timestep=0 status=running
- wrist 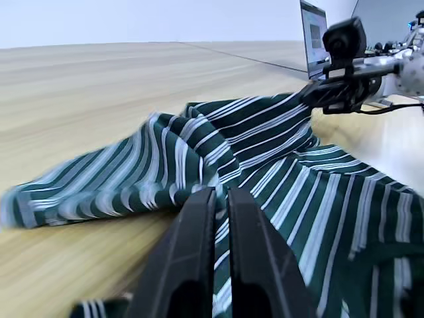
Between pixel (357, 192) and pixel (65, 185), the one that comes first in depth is pixel (65, 185).
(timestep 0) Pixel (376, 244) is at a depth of 18.5 cm.
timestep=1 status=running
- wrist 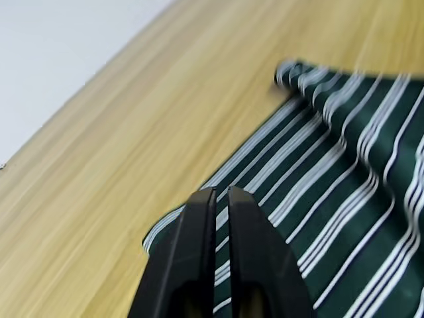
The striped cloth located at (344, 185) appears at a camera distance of 16.0 cm.
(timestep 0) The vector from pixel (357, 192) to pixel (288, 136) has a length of 10.0 cm.
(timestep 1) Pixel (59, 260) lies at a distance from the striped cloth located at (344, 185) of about 31.4 cm.
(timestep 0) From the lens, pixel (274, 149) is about 25.1 cm away.
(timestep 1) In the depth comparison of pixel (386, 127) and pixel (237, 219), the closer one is pixel (237, 219).
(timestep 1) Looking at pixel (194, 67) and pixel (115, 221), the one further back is pixel (194, 67).
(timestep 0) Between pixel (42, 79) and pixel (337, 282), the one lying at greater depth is pixel (42, 79).
